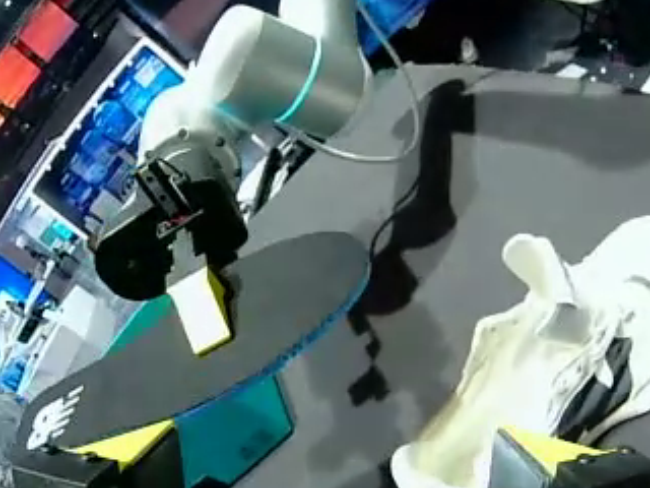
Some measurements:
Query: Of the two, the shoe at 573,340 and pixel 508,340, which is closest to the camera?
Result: The shoe at 573,340
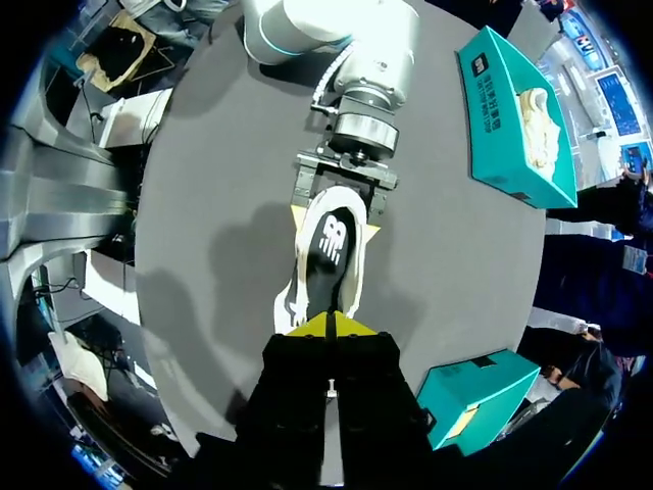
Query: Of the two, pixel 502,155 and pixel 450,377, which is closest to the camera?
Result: Pixel 502,155
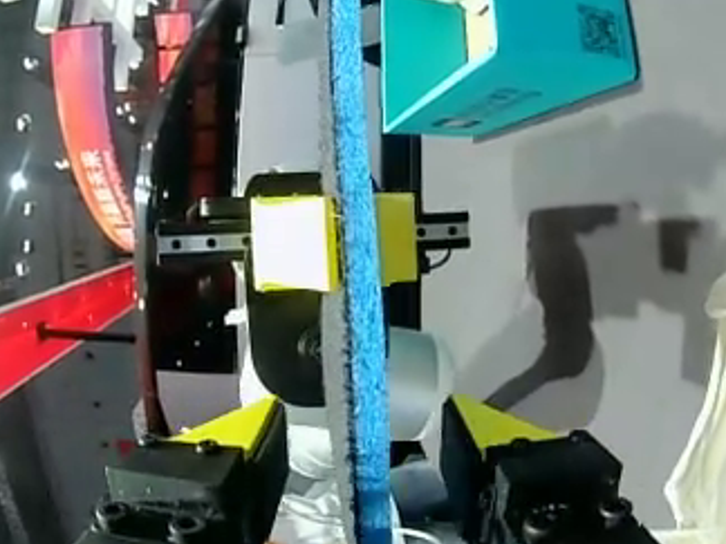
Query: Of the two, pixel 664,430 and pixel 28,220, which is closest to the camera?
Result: Pixel 664,430
